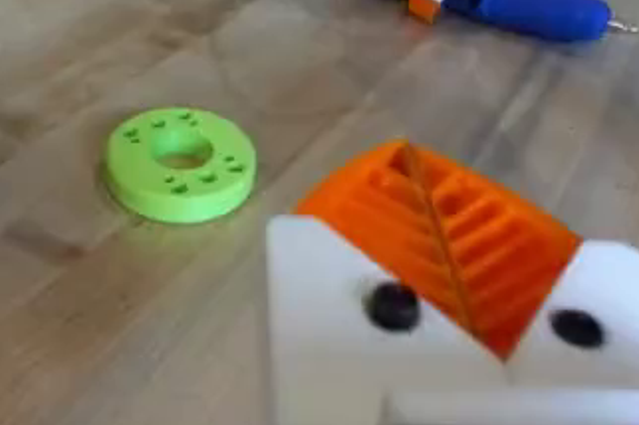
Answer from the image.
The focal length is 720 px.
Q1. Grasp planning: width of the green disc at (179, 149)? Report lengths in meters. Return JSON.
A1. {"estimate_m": 0.085}

